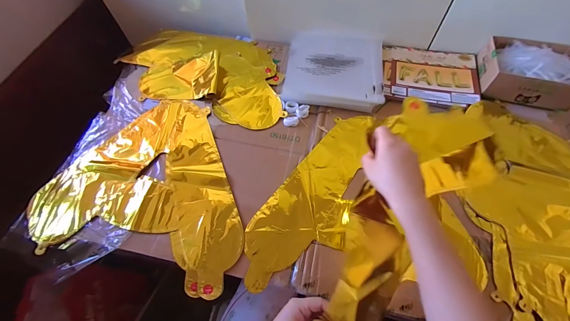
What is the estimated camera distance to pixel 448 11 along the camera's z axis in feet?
1.94

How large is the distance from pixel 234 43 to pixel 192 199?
1.448 ft

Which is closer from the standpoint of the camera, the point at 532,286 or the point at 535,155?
the point at 532,286

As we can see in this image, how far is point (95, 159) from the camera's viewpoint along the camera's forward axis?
566 mm

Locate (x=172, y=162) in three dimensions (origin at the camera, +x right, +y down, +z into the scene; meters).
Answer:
(-0.229, 0.003, 0.548)

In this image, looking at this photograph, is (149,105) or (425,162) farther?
(149,105)

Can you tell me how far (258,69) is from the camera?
66.8 cm

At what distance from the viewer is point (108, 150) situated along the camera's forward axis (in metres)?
0.57

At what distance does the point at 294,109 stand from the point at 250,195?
221 millimetres

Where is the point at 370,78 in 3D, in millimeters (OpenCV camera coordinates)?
(194, -186, 610)

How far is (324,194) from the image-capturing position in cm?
51.0

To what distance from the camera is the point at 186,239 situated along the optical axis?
1.568ft

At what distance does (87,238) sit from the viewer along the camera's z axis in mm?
487

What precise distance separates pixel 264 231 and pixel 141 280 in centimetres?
91.0

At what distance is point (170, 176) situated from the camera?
1.747 ft

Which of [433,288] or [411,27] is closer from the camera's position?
[433,288]

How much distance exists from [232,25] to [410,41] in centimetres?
72.9

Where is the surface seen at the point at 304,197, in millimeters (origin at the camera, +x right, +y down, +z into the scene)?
(37, 71, 507)

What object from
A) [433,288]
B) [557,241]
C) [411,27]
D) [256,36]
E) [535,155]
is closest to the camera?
[433,288]

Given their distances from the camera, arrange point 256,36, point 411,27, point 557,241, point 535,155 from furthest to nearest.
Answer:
point 256,36
point 411,27
point 535,155
point 557,241

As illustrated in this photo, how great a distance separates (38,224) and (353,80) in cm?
70.0

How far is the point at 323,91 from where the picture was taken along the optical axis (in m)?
0.61

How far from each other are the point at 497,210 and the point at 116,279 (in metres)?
1.19
